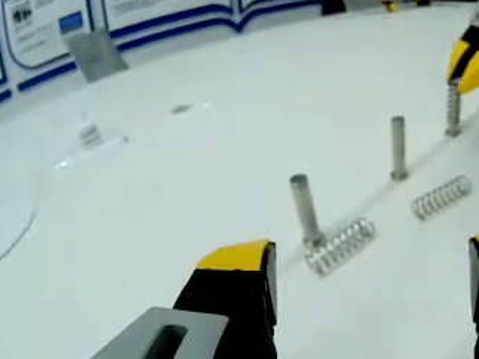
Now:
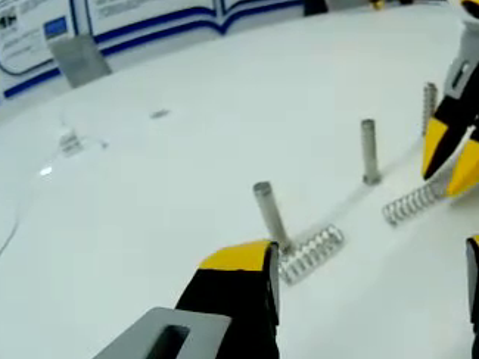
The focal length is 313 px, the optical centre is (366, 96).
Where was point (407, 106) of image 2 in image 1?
[430, 105]
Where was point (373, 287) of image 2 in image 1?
[403, 278]
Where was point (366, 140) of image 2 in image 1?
[395, 137]
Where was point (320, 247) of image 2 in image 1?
[351, 240]
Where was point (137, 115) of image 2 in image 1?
[158, 110]
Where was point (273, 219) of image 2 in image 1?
[306, 212]
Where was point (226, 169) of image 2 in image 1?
[252, 164]
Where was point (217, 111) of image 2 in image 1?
[240, 107]
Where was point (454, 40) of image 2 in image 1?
hidden
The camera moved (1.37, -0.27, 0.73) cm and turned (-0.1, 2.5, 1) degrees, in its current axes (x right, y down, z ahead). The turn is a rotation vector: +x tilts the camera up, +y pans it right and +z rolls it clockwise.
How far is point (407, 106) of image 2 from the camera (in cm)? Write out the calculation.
Same point in image 1: (430, 105)
Lens distortion: small
With the camera's turn undone = (430, 105) rotated by (0.1, -2.5, -1) degrees = (416, 103)
Parallax in x = 416 − 407 = 9 px, too small to triangulate
Depth ≈ 40.8 cm
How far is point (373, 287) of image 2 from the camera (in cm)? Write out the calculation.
Same point in image 1: (403, 278)
Lens distortion: too large to triangulate
Depth ≈ 16.7 cm
